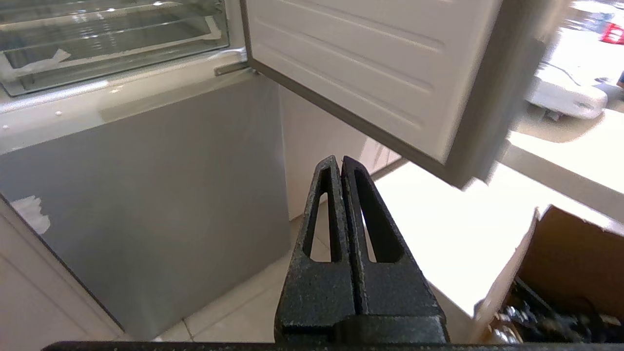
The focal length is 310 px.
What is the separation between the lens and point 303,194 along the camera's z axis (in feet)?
4.360

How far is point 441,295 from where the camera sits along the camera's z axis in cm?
110.7

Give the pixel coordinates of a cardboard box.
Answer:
(560, 253)

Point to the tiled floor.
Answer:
(243, 312)

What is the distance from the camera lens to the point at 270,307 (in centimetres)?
108.7
